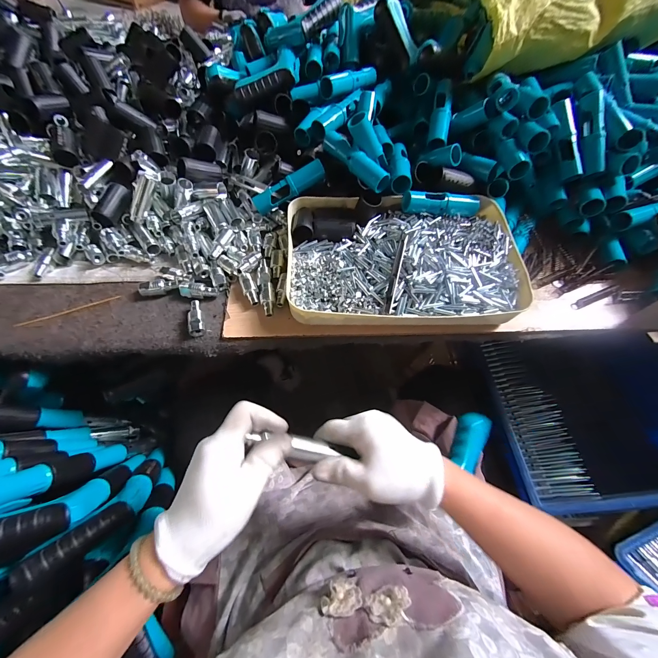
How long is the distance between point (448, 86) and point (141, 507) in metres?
0.76

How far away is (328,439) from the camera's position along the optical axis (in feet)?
0.97

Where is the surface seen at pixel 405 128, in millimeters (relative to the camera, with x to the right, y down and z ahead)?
(141, -369, 532)

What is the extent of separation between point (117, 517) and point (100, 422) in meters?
0.27

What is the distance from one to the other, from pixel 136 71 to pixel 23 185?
0.32 m

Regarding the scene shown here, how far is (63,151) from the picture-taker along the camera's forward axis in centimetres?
45.8

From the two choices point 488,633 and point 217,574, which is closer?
point 488,633

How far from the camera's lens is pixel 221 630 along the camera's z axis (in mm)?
329

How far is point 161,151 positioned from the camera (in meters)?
0.50

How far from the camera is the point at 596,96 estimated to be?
447 millimetres

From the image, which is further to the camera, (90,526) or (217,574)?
(217,574)

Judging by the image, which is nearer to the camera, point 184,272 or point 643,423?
point 184,272

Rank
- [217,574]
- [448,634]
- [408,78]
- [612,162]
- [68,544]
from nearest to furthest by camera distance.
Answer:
[448,634] < [68,544] < [217,574] < [612,162] < [408,78]

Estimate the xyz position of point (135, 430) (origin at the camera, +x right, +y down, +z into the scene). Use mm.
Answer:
(-372, 195, 557)

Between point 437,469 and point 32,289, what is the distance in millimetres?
589

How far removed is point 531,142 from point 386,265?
27.9 cm

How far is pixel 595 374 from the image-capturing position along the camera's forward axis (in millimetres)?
625

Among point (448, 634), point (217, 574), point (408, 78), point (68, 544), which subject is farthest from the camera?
point (408, 78)

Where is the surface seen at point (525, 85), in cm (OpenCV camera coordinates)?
(32.3, -39.9, 47.4)

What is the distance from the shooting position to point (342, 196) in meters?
0.47

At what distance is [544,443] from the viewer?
56.7cm

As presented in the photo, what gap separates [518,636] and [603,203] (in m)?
0.54

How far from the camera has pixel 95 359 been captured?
392 mm
